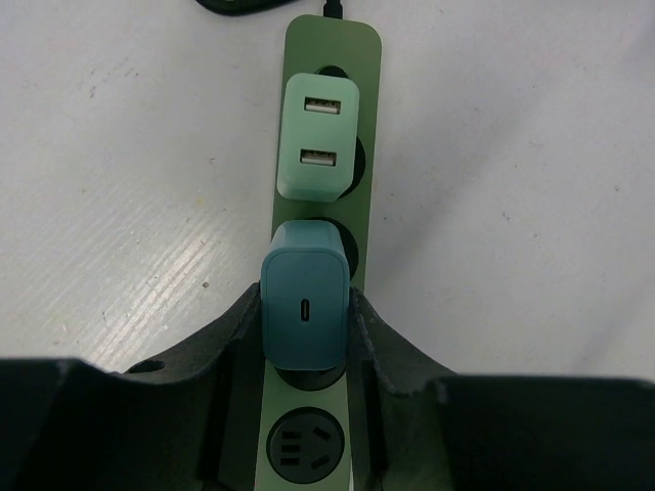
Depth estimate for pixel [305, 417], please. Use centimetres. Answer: It's 18.6 cm away.
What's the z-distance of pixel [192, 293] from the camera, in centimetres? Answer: That's 20.6 cm.
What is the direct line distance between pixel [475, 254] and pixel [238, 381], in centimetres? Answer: Just about 17.6 cm.
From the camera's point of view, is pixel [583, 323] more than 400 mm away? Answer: no
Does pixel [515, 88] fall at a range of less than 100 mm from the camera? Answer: no
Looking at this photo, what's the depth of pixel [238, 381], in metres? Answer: Approximately 0.089 m.
